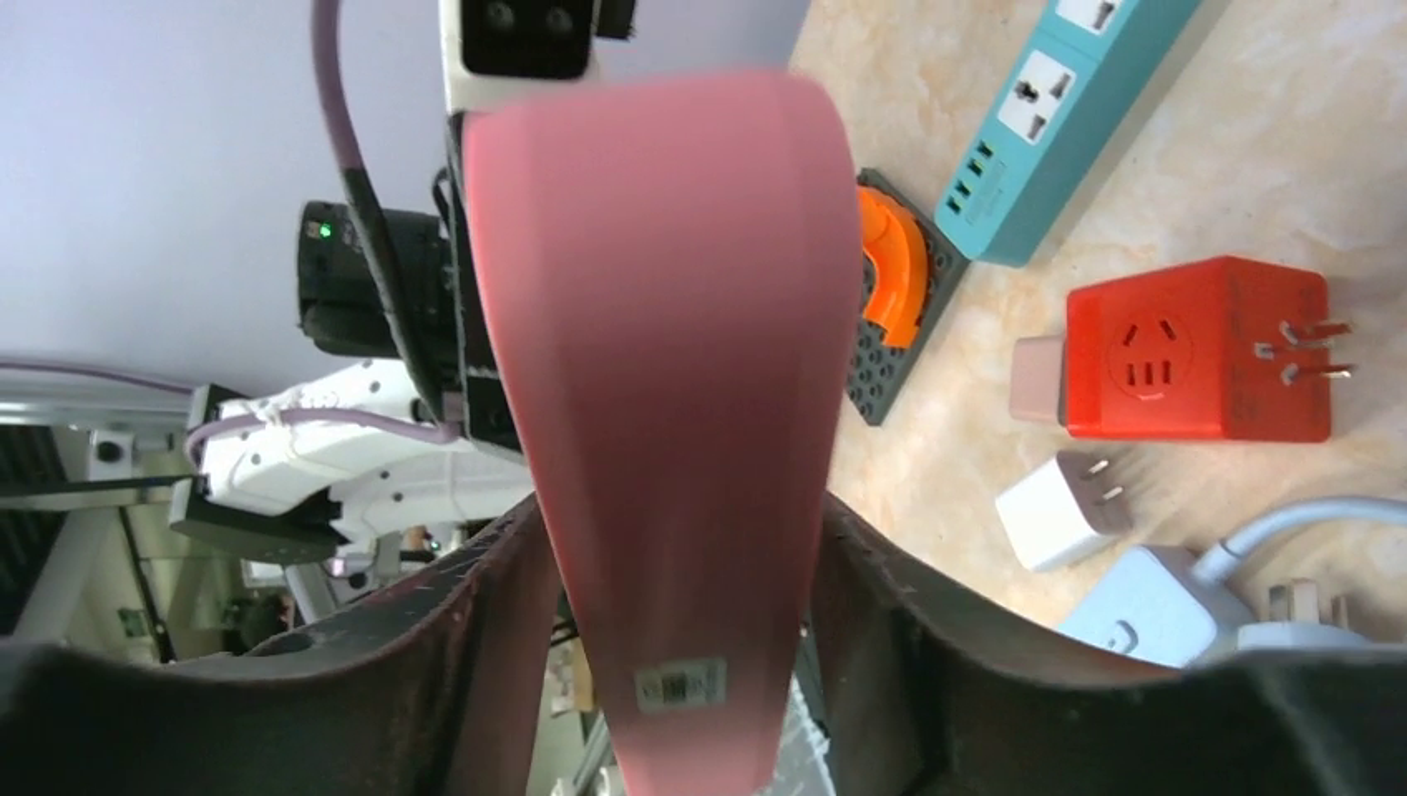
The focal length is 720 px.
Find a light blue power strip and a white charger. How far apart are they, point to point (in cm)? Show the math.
Light blue power strip: pixel (1100, 42), depth ≈ 30.0 cm
White charger: pixel (1062, 509), depth ≈ 31.3 cm
Offset across the image ≈ 20.0 cm
Depth offset = 31.3 − 30.0 = 1.3 cm
Total distance = √(offset across the image² + depth offset²) = √(20.0² + 1.3²) = 20.0 cm
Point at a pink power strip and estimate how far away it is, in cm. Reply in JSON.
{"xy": [661, 191], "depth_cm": 5.8}
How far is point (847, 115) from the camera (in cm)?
53.3
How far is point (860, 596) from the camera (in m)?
0.099
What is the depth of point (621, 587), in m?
0.084
